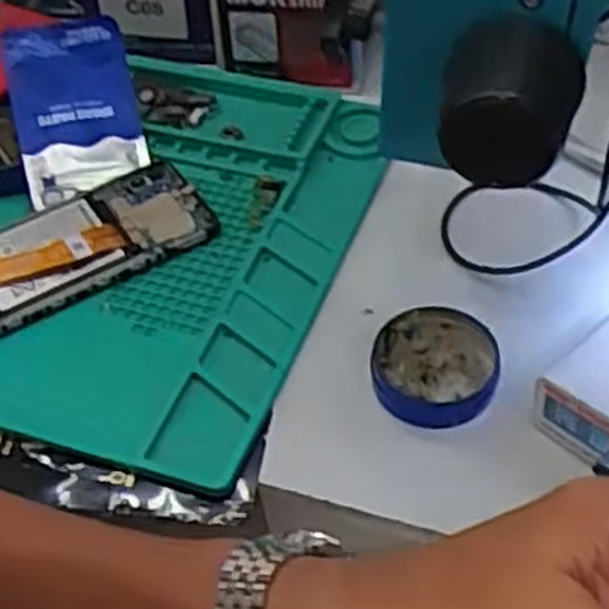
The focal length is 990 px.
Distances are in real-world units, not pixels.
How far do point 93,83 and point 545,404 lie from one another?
346 millimetres

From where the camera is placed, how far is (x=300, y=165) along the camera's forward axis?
23.81 inches

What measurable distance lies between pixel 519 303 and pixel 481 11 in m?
0.19

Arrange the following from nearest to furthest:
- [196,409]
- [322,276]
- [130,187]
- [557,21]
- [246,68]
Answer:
[557,21]
[196,409]
[322,276]
[130,187]
[246,68]

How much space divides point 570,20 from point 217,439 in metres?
0.24

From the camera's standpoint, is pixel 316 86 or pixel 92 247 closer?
pixel 92 247

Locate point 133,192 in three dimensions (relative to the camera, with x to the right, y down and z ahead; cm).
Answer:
(-10.3, -6.8, 60.0)

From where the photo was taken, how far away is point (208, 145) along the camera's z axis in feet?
2.06

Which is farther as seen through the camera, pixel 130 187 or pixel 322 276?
pixel 130 187

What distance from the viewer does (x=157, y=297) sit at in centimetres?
55.1

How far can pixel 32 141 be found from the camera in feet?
2.02

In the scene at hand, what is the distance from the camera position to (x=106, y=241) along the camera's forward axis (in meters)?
0.56

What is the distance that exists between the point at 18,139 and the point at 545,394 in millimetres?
360

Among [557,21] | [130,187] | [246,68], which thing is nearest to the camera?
[557,21]

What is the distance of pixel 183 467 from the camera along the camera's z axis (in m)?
0.47

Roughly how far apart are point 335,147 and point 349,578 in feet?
1.19

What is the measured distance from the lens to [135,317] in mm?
542

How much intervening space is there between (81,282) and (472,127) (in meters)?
0.27

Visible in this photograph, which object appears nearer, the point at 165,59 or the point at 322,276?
the point at 322,276

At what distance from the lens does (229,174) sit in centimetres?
61.2

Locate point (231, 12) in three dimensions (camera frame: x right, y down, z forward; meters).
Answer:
(-0.047, -0.186, 0.644)

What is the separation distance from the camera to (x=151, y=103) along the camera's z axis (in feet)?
2.20

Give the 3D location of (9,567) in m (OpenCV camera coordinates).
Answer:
(-0.114, 0.102, 0.374)
